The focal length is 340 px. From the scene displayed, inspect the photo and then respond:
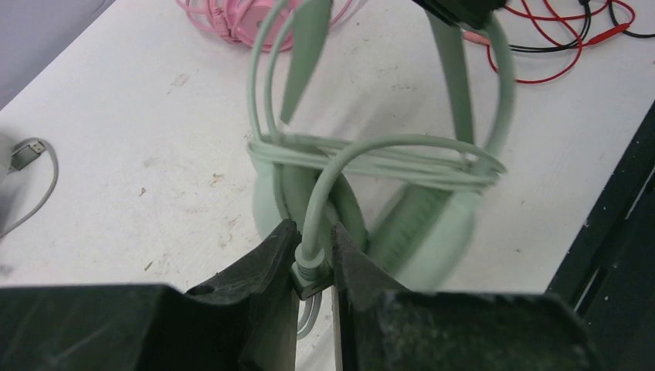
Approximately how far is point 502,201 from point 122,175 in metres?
0.447

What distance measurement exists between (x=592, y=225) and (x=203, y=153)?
43.0 centimetres

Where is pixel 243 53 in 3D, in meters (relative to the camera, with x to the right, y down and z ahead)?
(-0.111, -0.184, 0.452)

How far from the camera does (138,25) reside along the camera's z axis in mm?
497

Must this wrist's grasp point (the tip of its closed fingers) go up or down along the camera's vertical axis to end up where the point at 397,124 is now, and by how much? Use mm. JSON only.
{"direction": "up", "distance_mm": 93}

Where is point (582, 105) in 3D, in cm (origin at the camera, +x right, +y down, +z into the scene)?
(28.4, -9.3, 36.4)

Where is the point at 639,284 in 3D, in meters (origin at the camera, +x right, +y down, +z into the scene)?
(0.286, 0.087, 0.302)

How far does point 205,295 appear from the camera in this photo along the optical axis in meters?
0.068

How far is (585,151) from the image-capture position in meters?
0.348

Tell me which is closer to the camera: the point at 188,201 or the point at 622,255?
the point at 622,255

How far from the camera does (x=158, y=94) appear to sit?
0.451 m

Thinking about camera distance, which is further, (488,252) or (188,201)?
(188,201)

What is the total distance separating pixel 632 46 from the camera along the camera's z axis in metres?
0.378

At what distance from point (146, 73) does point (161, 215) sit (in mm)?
214

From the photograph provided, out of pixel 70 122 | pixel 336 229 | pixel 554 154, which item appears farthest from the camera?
pixel 70 122

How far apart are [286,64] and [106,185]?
27.5 centimetres

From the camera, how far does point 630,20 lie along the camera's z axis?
38.5 centimetres

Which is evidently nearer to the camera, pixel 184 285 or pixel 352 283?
pixel 352 283

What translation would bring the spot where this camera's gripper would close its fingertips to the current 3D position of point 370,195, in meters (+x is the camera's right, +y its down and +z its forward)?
(0.054, -0.011, 0.216)

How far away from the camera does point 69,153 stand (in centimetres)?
44.0

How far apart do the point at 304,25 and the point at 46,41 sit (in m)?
0.483

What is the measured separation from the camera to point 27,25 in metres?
0.463

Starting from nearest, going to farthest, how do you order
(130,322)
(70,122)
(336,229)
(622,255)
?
1. (130,322)
2. (336,229)
3. (622,255)
4. (70,122)

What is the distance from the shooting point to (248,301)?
2.38 inches

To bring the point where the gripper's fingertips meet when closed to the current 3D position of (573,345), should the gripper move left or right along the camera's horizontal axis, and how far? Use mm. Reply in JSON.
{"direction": "right", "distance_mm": 28}

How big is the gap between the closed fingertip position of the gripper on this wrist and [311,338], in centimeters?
22.1

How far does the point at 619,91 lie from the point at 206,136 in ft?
1.567
